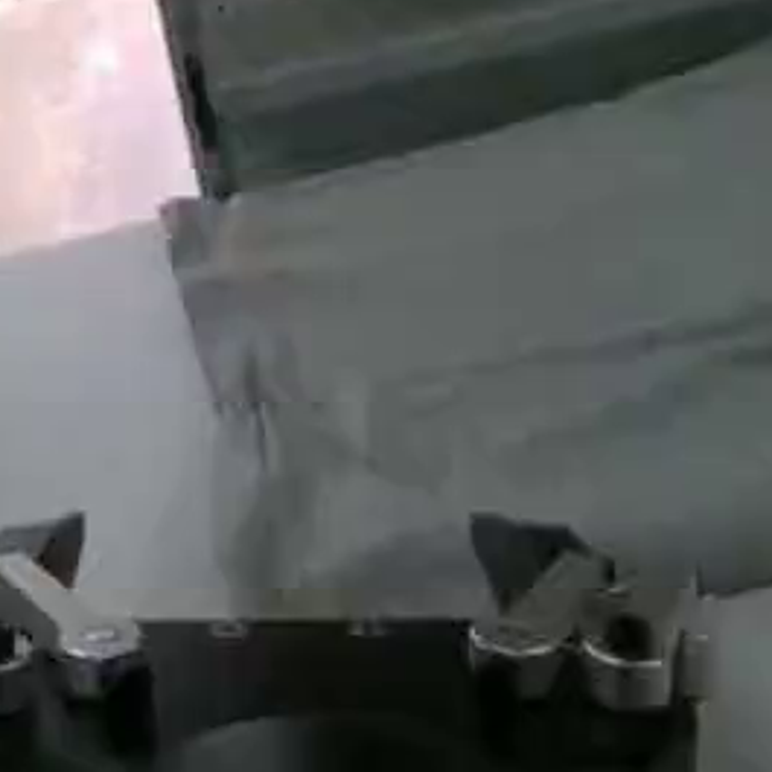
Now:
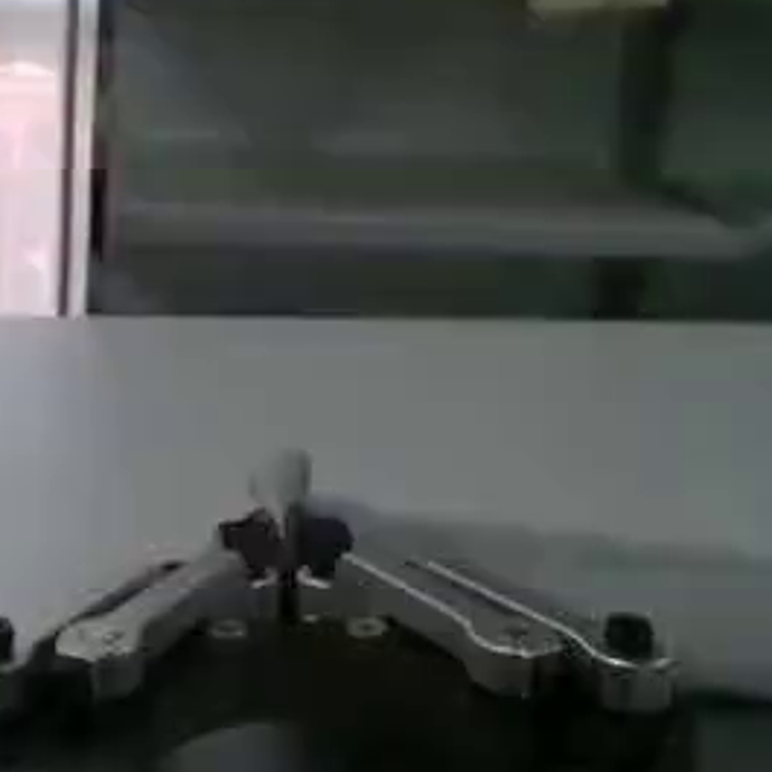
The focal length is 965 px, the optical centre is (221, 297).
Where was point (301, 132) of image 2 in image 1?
out of view
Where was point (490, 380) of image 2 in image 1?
[659, 176]
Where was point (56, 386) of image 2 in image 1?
[146, 303]
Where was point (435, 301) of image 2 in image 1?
[608, 94]
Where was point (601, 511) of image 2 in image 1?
out of view
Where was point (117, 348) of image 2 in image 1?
[213, 243]
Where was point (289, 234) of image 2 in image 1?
[418, 63]
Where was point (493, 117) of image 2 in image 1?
out of view
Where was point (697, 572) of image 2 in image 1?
out of view
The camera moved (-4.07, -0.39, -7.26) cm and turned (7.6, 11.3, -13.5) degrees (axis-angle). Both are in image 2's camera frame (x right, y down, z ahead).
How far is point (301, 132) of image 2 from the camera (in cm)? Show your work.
Same point in image 1: out of view, so can't triangulate
Depth by eye ≈ 152.8 cm
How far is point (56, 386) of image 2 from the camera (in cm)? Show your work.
Same point in image 1: (146, 303)
Lens distortion: small
Without the rotation = (146, 303) rotated by (-7.6, -11.3, 13.5) degrees = (-66, 392)
Shift in x = -66 - 56 = -122 px
Pixels from centre = -66 - 221 = -287 px
Depth = (focal length * move right - pixels from centre * move ahead) / shift = (965 * (-4.07) - (-287) * (-7.26)) / (-122) = (-3927.55 - 2083.62) / (-122) = -6011.17 / (-122) = 49.3 cm
